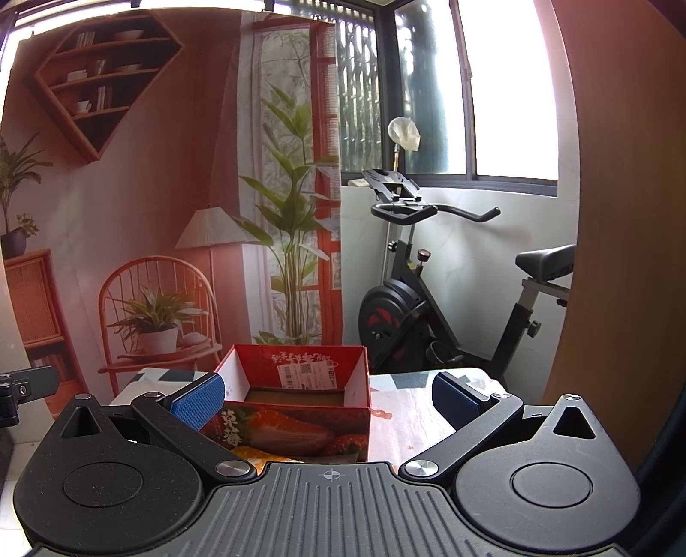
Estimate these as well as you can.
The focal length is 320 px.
the camera and the spot at (443, 198) less than 800 millimeters apart? Return a boolean.
Answer:
False
Please tell me the depth of the spot at (224, 79) as seen from the camera. Report lengths in millimetres.
Answer:
Approx. 836 millimeters
Let me know the depth of the spot at (555, 188). Report lengths in millimetres.
Answer:
Approx. 973 millimeters
how far apart the spot at (443, 198) and the spot at (84, 360)
Report lengths in millimetres.
Answer:
Approx. 1620 millimeters
